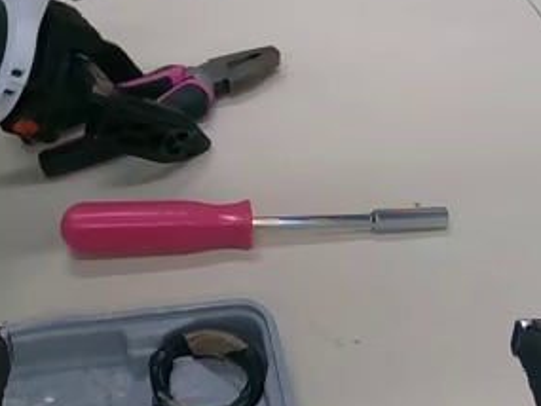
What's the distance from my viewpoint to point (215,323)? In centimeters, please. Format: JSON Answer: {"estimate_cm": 29.7}
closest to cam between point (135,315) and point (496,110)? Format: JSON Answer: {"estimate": "point (135,315)"}
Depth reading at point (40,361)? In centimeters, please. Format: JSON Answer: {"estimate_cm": 28.9}
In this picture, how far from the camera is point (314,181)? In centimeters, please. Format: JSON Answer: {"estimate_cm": 39.1}
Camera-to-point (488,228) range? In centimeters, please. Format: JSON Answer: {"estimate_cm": 36.2}
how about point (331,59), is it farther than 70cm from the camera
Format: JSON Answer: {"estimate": false}
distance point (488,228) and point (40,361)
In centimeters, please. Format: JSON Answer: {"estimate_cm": 21.3}
